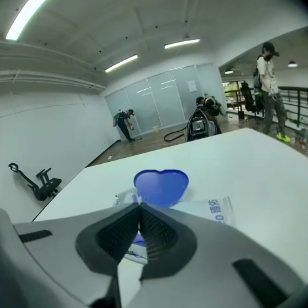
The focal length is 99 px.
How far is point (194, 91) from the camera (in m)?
3.253
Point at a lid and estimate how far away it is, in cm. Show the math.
Pixel: (161, 185)
Edge pixels: (136, 188), (186, 188)
Span in the image = 186 - 136 = 50 px
Physical span ≈ 9.7 cm
Distance = focal length · physical span / span in the image = 99 · 9.7 / 50 = 19.2 cm
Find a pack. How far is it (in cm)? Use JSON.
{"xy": [215, 210], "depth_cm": 11.2}
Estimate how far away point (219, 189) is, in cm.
16.8
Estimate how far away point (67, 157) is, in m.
2.290
